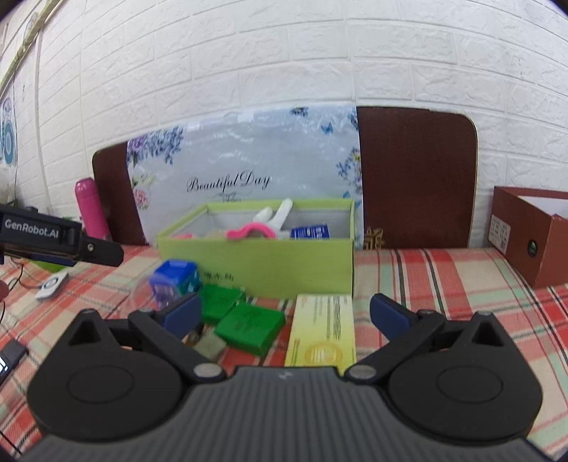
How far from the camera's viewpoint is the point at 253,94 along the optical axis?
1.410ft

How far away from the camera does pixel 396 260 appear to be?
39.5cm

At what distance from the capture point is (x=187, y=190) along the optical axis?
499mm

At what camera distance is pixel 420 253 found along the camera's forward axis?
0.403 metres

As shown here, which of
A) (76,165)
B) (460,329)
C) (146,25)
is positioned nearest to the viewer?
(460,329)

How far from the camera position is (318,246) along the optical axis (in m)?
0.296

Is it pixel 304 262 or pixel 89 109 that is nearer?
pixel 304 262

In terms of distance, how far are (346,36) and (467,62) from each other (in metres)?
0.225

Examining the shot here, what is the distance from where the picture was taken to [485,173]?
376 millimetres

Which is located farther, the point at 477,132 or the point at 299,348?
the point at 477,132

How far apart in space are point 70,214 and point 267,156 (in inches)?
28.90

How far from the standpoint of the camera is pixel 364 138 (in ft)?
1.297

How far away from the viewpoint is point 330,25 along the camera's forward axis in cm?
35.1

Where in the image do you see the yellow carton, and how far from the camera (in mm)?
(323,331), 258 mm

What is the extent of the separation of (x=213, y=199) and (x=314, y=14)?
40.1 centimetres

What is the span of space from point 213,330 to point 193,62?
18.89 inches

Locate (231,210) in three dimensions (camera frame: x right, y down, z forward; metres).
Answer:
(-0.097, -0.037, 0.488)

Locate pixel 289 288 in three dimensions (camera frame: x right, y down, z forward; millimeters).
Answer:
(7, 74, 332)
